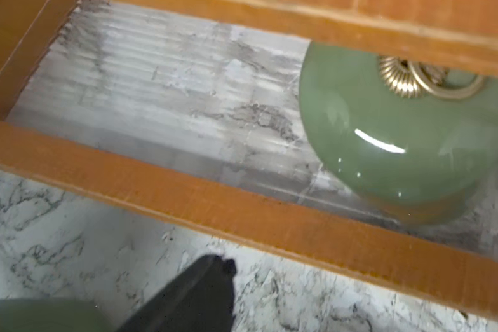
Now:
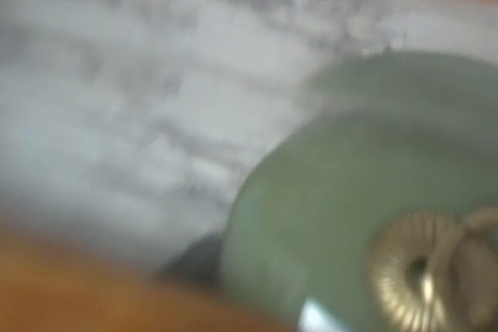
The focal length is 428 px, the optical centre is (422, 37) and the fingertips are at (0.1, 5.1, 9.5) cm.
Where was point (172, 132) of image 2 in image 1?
[244, 54]
